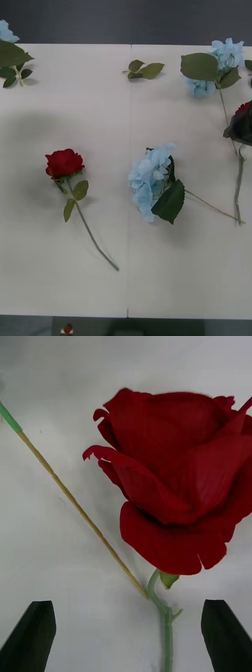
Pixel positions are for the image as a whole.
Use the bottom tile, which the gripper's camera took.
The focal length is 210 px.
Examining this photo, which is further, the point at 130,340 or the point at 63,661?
the point at 63,661

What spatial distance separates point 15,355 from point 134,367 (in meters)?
0.080

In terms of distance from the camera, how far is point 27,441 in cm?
14.4

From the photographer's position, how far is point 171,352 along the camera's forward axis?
12.4 centimetres

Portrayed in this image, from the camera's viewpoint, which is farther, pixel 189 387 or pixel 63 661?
pixel 63 661

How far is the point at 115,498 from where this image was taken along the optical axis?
0.471ft

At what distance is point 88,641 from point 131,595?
0.185ft

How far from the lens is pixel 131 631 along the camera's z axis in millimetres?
158

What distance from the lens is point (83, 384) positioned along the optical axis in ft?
0.439

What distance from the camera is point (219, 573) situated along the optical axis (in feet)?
0.466

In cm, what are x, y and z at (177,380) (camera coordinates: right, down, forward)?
(3.3, -7.7, 12.6)

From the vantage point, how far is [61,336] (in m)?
0.131

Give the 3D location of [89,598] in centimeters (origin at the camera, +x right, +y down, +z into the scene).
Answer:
(-2.6, 7.2, 15.9)

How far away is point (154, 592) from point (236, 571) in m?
0.058

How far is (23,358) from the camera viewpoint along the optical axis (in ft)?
0.447

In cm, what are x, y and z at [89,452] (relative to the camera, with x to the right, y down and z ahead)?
(-2.3, -3.6, 14.1)

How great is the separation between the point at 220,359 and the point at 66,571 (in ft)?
0.573

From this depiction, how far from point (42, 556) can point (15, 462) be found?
0.073 m

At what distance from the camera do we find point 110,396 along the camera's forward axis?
0.133 m

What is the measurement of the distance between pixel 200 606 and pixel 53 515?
4.94 inches
